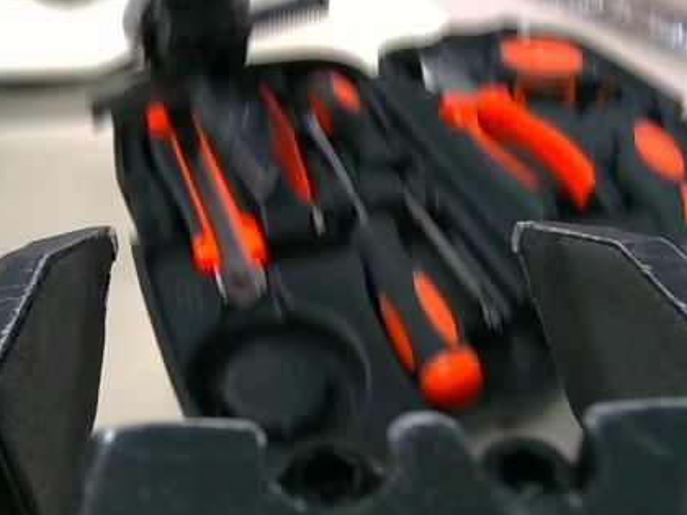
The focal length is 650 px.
Input: How far does pixel (x=496, y=350) lie from the point of view of this shot?
Output: ~0.236 meters
Input: How far does pixel (x=650, y=100) lie from the point of view of this shot?
Output: ~0.355 meters
Input: How far does pixel (x=48, y=332) lie from the point of view of this shot?
Output: ~0.068 meters
